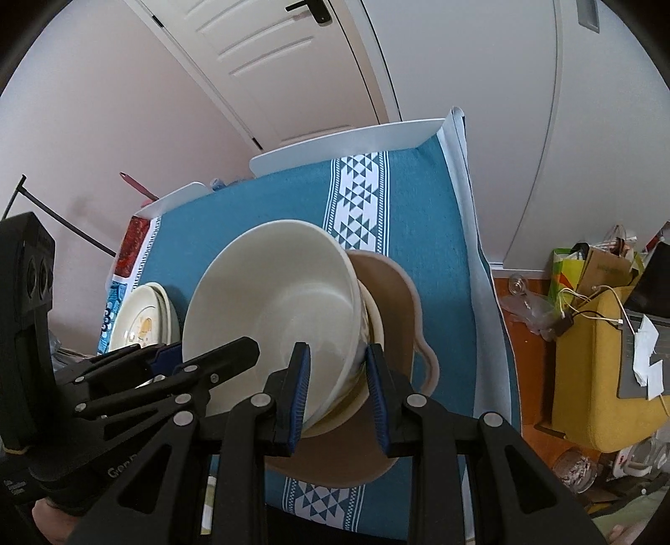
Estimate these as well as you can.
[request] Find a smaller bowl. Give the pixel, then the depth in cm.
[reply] x=374, y=331, 13.8 centimetres
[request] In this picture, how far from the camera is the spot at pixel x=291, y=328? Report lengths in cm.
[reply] 16.7 centimetres
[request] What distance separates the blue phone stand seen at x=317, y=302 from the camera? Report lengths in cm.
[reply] No blue phone stand visible
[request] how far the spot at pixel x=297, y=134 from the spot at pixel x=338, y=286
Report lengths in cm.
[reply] 146.8 centimetres
